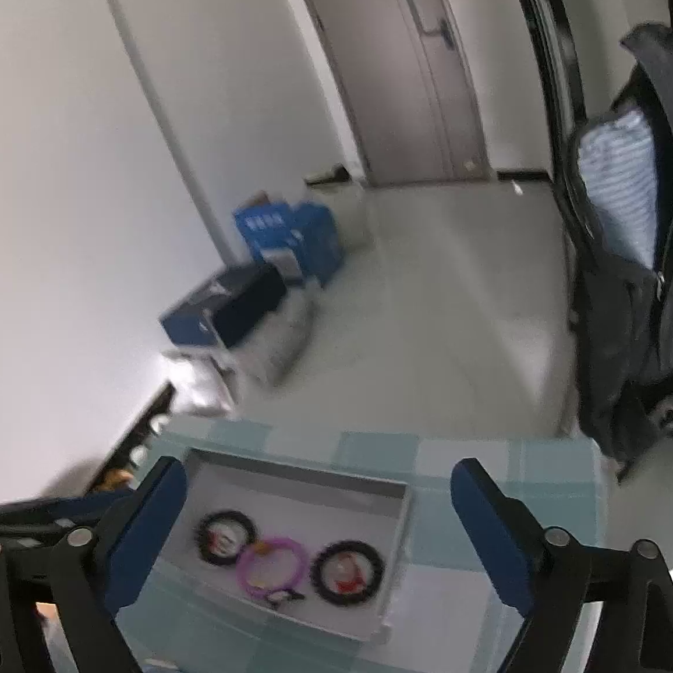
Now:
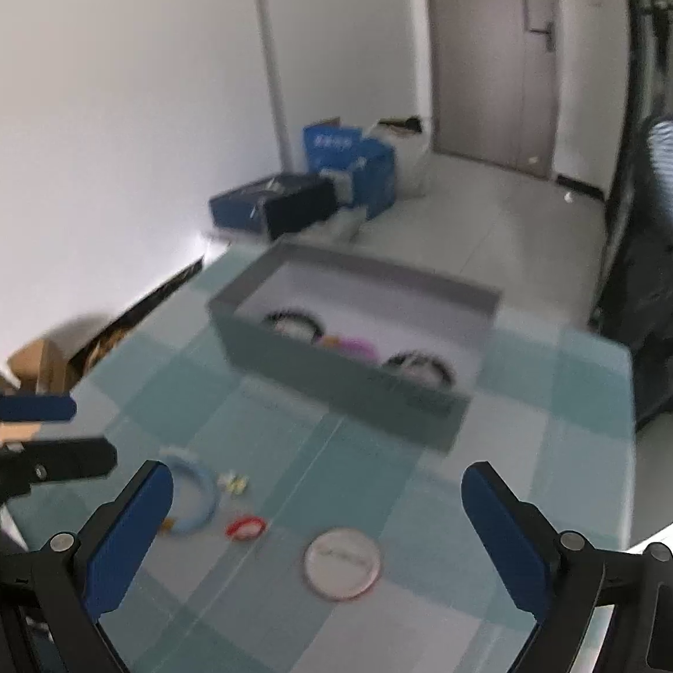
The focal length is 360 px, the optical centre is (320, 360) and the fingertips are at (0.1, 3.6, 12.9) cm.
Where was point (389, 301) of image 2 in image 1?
[307, 491]
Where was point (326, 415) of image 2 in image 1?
[271, 616]
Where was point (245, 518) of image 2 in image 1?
out of view
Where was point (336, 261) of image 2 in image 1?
[245, 462]
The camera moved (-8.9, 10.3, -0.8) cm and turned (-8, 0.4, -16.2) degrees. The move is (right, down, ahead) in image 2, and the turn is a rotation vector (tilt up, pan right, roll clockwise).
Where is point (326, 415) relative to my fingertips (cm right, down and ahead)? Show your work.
Same point in image 1: (271, 616)
Lens distortion: too large to triangulate
Estimated depth ≈ 24.4 cm
Right of the camera = (x - centre x) * depth / focal length = (326 - 320) * 24.4 / 360 = 0.4 cm
Down from the camera = (y - centre y) * depth / focal length = (415 - 360) * 24.4 / 360 = 3.7 cm
Offset = (right, down, depth) - fingertips = (0.4, 3.7, 24.4) - (0.1, 3.6, 12.9) = (0.3, 0.1, 11.5) cm
Is that point where the fingertips would close? no
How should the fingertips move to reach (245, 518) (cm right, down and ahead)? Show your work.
Same point in image 1: out of view, so can't triangulate
Estimated depth ≈ 17.9 cm
Right of the camera ≈ -4.1 cm
Down from the camera ≈ 8.5 cm
Offset = (right, down, depth) - fingertips = (-4.1, 8.5, 17.9) - (0.1, 3.6, 12.9) = (-4.2, 4.9, 5.0) cm
Is that point where the fingertips would close? no
